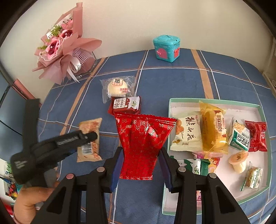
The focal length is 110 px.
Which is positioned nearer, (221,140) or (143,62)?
(221,140)

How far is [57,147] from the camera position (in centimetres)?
9.4

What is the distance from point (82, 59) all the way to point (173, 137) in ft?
1.268

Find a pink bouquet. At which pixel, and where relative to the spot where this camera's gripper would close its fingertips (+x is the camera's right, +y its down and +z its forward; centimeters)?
(63, 50), offset (-24.4, -26.5, 8.6)

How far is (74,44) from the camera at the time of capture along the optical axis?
0.746 feet

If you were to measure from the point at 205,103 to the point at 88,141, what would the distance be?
9.09 inches

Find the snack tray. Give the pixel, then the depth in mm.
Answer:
(215,101), 194 mm

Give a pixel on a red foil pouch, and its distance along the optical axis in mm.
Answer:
[143,142], 105 mm

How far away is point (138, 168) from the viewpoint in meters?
0.118

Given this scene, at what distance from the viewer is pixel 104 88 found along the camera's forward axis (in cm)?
27.1

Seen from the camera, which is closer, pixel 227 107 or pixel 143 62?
pixel 227 107

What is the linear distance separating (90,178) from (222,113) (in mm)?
217

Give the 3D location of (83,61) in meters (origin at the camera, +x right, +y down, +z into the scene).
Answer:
(-0.205, -0.218, 0.302)

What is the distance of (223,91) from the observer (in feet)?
0.734

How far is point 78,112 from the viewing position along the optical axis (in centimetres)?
31.1

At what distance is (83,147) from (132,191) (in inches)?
5.06

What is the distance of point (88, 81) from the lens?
1.245ft

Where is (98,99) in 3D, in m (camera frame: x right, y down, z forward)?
(-0.130, -0.069, 0.310)

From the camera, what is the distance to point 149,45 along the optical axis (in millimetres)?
376

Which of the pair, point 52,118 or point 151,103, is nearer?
point 151,103
